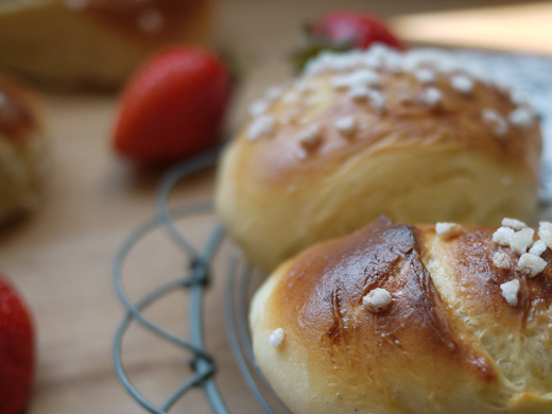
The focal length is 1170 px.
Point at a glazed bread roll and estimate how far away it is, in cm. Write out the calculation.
Location: (376, 153)
Opposite edges: (220, 178), (535, 127)
Span in pixels = √((535 − 220)² + (178 − 127)²) = 319 px
Actual span ≈ 7.9 cm
Distance from the camera = focal length × actual span ÷ span in pixels = 1170 × 7.9 ÷ 319 = 29.0 cm
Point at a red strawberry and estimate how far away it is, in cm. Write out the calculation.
Location: (172, 106)
Opposite edges: (126, 156), (218, 56)
Span in pixels = √((218 − 126)² + (156 − 56)²) = 136 px
Actual span ≈ 4.2 cm
Distance from the camera = focal length × actual span ÷ span in pixels = 1170 × 4.2 ÷ 136 = 36.1 cm
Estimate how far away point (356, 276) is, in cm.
24.8
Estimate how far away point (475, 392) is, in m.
0.235
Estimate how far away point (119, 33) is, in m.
0.391
